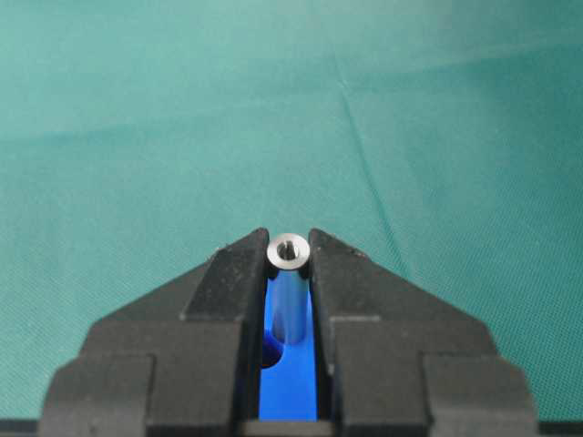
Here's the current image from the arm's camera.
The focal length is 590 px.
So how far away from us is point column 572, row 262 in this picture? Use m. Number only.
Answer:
0.262
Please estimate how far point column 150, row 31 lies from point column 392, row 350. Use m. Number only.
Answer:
0.315
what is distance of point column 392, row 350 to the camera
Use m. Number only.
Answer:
0.087
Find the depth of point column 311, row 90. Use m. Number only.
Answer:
0.325
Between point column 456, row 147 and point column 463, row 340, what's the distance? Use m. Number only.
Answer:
0.228
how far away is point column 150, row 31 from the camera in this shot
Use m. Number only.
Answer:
0.354
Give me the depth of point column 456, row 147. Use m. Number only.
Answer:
0.301
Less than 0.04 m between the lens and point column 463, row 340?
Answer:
No.
